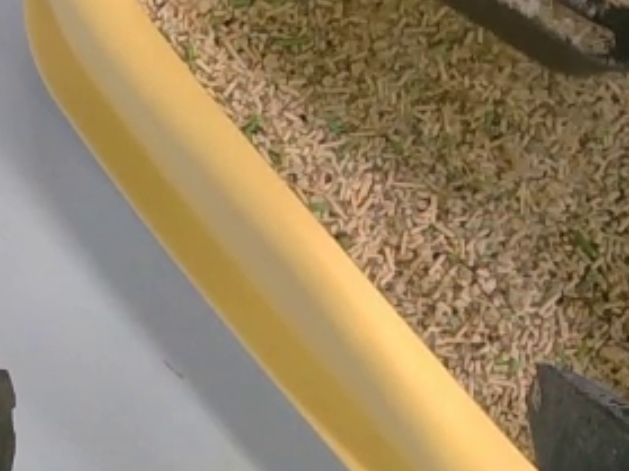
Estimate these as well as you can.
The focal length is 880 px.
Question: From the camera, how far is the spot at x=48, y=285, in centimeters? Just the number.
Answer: 34.5

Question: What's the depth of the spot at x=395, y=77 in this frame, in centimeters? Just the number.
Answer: 31.9

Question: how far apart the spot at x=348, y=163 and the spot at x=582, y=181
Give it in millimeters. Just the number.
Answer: 83

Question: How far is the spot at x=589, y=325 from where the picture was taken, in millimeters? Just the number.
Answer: 303

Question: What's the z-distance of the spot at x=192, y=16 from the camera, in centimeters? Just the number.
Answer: 31.8

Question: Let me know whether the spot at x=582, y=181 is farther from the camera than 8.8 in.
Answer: yes

